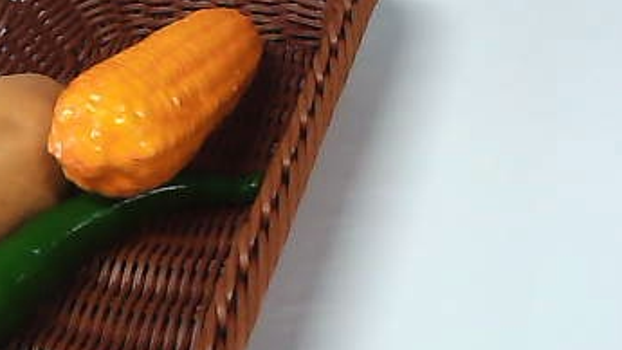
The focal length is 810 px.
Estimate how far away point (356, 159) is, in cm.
35.8
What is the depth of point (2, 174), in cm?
30.1
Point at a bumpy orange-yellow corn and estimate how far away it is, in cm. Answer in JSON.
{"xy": [134, 119], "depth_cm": 28.3}
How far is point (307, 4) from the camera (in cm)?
37.9
